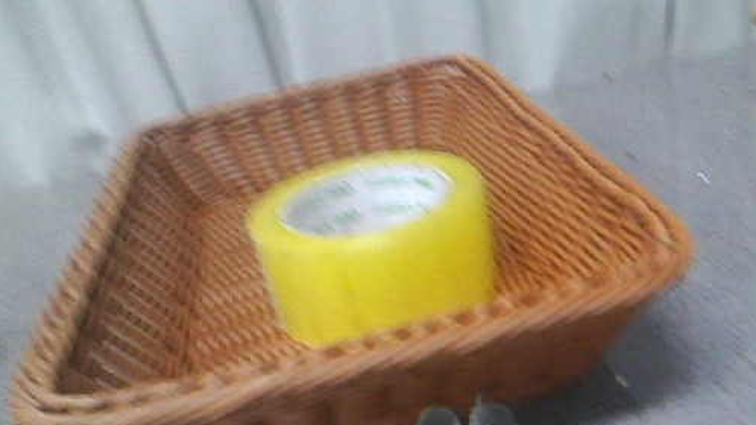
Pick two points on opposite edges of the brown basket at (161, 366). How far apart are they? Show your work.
Physical size ~ 24.3 cm
Edges: (21, 367), (619, 170)
Size in the image = sqrt((619 - 21)**2 + (367 - 170)**2) = 630 px
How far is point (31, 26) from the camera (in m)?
0.58
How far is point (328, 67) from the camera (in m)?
0.63
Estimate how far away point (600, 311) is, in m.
0.25
